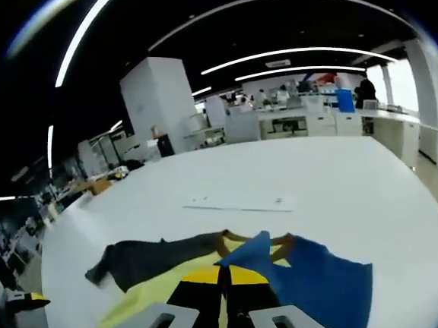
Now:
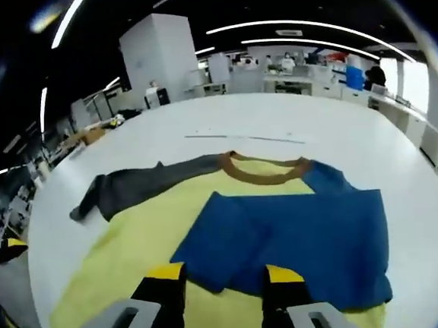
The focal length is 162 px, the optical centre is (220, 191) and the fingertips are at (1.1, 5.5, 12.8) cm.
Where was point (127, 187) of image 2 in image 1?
[137, 262]
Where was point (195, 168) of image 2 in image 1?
[193, 248]
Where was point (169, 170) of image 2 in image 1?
[171, 248]
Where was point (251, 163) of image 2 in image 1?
[241, 244]
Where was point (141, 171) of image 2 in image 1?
[147, 246]
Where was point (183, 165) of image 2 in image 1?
[183, 244]
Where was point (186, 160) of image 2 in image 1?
[185, 238]
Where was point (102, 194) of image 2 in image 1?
[114, 266]
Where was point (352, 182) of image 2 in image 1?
[335, 252]
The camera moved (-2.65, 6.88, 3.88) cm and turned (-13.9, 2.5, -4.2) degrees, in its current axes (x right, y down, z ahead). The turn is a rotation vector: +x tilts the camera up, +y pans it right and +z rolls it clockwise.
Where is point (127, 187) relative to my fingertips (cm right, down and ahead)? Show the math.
In image 1: (137, 262)
Lens distortion: too large to triangulate
Estimated depth ≈ 26.0 cm
Right of the camera ≈ -17.0 cm
Down from the camera ≈ -0.7 cm
From the fingertips = (right, down, depth) - fingertips = (-17.0, -0.7, 26.0) - (1.1, 5.5, 12.8) = (-18.1, -6.2, 13.2) cm
Between the fingers? no
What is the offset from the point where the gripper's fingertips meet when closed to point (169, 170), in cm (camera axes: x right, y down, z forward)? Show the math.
In image 1: (171, 248)
Lens distortion: too large to triangulate
Estimated depth ≈ 27.4 cm
Right of the camera ≈ -9.1 cm
Down from the camera ≈ -3.8 cm
From the fingertips = (right, down, depth) - fingertips = (-9.1, -3.8, 27.4) - (1.1, 5.5, 12.8) = (-10.2, -9.3, 14.6) cm
Between the fingers? no
